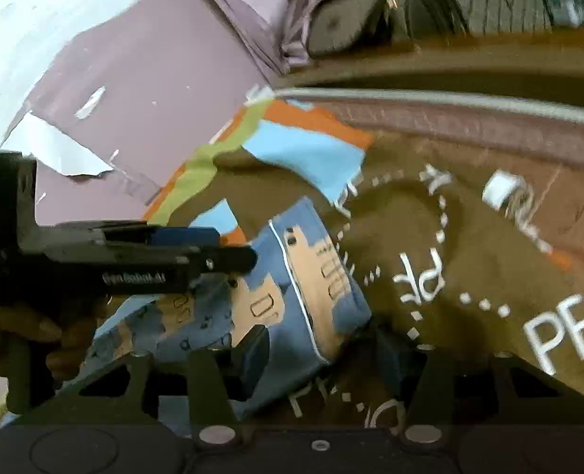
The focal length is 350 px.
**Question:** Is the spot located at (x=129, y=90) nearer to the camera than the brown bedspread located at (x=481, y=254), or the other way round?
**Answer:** The brown bedspread

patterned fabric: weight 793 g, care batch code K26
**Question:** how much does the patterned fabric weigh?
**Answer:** 793 g

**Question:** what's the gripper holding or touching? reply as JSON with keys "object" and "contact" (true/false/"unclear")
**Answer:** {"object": "patterned fabric", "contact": "unclear"}

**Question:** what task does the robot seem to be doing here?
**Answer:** Probably folding or straightening a blanket.

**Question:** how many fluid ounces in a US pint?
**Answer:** There are 16 US fluid ounces in a US pint.

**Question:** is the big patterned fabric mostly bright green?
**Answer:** No, it's mostly brown.

